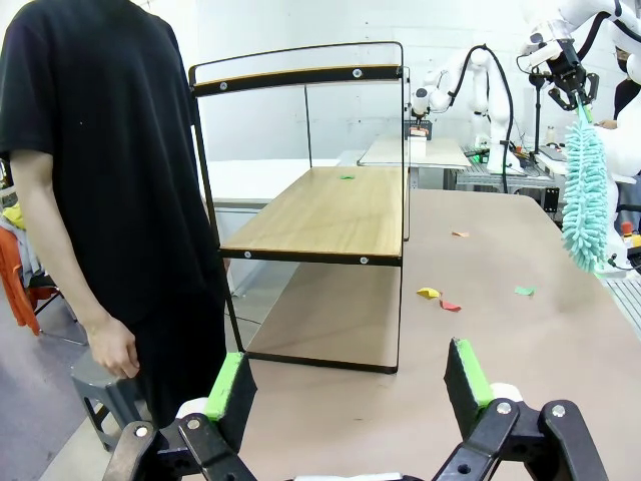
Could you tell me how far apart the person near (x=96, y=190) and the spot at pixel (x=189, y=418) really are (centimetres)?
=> around 52 cm
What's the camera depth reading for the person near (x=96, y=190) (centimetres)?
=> around 48 cm
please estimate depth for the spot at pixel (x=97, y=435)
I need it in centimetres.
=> around 119 cm
